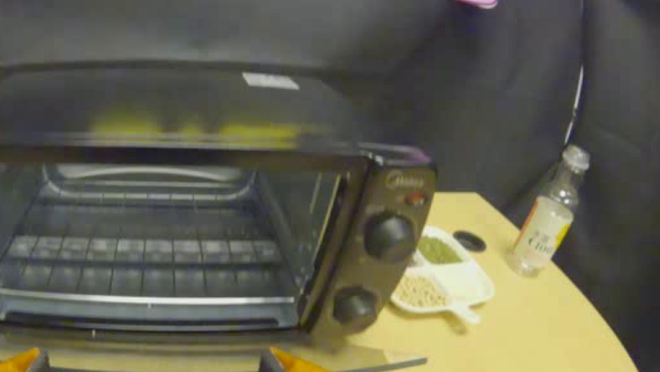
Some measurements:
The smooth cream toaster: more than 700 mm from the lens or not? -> I don't see any smooth cream toaster in this image.
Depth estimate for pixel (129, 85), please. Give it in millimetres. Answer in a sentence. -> That's 316 mm.
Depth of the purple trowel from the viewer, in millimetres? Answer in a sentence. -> I can't find the purple trowel in this picture.
